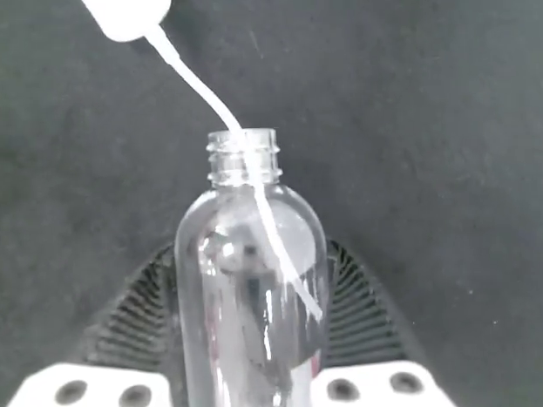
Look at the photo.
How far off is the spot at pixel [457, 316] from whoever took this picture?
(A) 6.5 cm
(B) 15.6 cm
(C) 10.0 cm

B

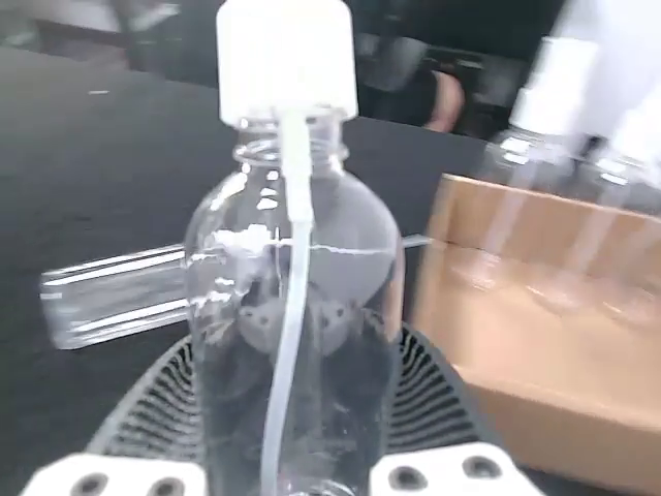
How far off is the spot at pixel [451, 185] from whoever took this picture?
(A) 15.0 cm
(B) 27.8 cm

B

